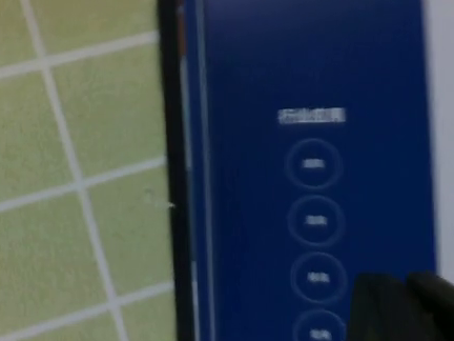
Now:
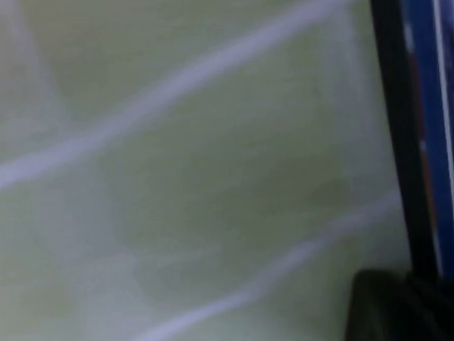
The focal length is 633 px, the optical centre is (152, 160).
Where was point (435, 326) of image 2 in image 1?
on the gripper
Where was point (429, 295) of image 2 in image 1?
on the gripper
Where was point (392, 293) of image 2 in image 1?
on the gripper
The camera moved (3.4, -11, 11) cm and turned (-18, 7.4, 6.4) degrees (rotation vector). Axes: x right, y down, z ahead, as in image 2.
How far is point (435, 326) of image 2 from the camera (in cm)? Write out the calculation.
Match in image 1: it moves with the camera, so can't triangulate
Depth by eye ~ 9.0 cm
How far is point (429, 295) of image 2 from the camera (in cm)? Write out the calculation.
Match in image 1: it moves with the camera, so can't triangulate
Depth by eye ~ 10.0 cm
